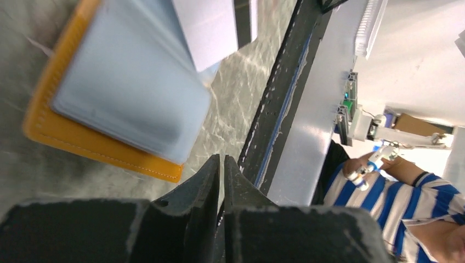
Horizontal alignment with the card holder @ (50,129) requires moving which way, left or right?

Left

